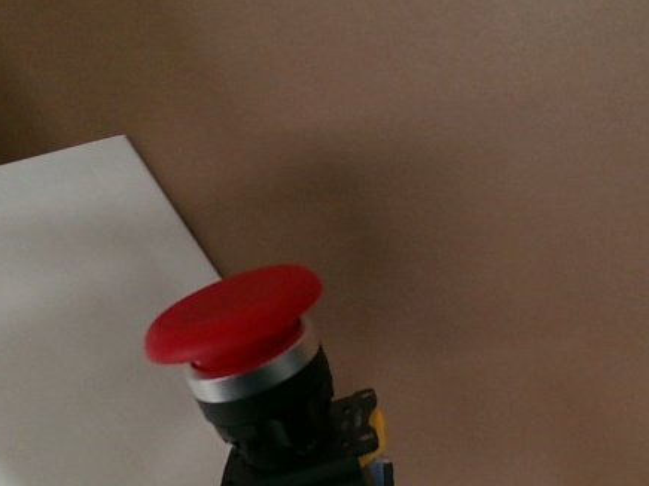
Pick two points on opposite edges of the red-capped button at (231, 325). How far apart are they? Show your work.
Real size ≈ 3.7 cm
Edge pixels: (159, 362), (319, 282)
Size in pixels = √((319 - 159)² + (362 - 282)²) = 179 px
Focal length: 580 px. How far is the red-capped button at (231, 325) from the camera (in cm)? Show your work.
Depth = focal length × real size / size in pixels = 580 × 3.7 / 179 = 12.0 cm
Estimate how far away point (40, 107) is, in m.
0.461
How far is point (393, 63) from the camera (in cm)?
41.8
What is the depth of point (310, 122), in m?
0.442
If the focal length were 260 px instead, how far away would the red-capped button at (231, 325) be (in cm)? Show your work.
Depth = focal length × real size / size in pixels = 260 × 3.7 / 179 = 5.4 cm
